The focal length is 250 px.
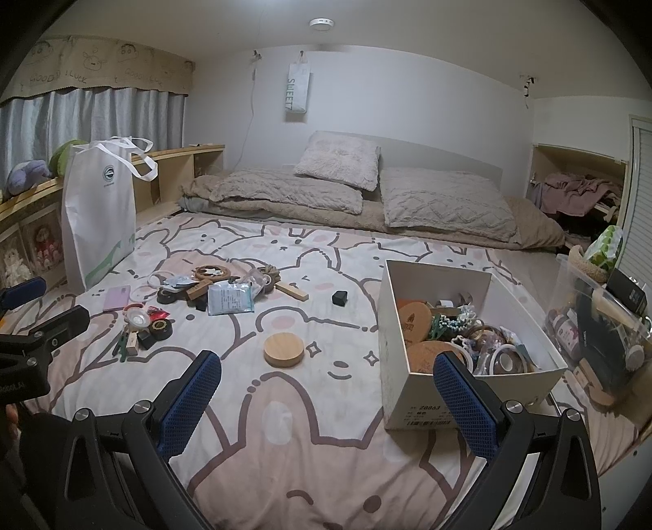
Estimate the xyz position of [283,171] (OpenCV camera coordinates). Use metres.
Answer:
(-0.214, -0.527, 1.116)

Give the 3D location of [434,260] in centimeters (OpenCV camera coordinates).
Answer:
(35.1, -6.8, 78.0)

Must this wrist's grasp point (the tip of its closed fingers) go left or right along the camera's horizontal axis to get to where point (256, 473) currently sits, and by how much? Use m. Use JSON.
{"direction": "left", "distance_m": 0.083}

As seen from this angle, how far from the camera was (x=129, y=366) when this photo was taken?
310mm

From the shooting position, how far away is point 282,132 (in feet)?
4.03

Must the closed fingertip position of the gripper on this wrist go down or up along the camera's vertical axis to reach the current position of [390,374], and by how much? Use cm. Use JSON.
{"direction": "down", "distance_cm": 8.5}

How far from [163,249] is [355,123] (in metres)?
1.13

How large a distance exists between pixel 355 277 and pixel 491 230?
754 mm

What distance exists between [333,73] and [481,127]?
897 millimetres

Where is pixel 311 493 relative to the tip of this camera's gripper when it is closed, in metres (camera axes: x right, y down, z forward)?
(-0.020, 0.198, 0.074)

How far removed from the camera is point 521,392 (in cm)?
23.4

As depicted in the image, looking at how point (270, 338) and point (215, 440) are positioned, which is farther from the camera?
point (270, 338)

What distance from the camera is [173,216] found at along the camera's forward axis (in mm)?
929

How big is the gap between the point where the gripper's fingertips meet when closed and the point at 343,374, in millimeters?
265

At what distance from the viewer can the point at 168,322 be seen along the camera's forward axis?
410mm

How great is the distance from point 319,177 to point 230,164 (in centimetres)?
65.6

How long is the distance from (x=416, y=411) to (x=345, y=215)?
2.801 ft

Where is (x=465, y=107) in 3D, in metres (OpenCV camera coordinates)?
(0.783, -0.988, 1.025)

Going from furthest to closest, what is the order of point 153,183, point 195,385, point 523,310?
1. point 153,183
2. point 523,310
3. point 195,385

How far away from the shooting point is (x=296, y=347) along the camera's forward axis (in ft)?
1.30

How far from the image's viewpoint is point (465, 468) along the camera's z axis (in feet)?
0.71

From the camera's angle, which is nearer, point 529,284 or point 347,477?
point 347,477

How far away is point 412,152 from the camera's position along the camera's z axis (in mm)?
1209

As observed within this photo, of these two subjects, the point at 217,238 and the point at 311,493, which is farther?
the point at 217,238

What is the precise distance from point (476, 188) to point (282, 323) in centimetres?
113.8

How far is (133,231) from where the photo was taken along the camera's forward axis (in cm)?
61.5

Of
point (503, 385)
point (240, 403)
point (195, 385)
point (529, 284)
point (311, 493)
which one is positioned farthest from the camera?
point (529, 284)
